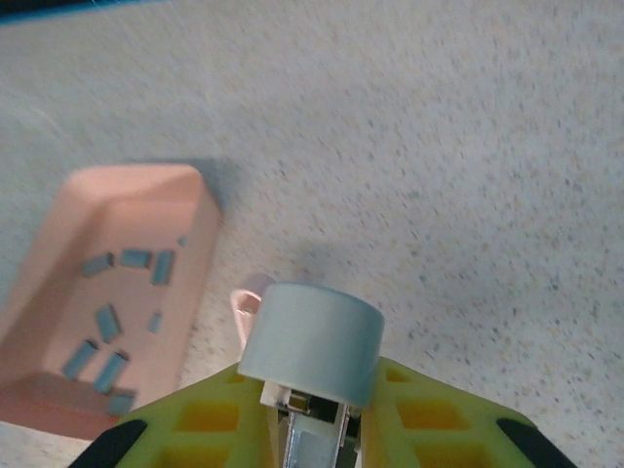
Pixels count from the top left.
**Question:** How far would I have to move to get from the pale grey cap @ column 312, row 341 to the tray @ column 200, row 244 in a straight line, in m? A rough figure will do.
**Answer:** 0.22 m

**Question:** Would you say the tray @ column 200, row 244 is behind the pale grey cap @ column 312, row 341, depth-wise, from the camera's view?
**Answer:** yes

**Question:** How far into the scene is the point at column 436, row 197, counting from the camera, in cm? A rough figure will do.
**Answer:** 26 cm

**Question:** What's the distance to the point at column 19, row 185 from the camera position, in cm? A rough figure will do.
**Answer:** 38 cm

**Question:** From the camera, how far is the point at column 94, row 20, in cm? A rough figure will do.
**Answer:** 48 cm

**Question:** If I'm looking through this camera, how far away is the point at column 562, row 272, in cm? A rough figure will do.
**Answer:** 22 cm

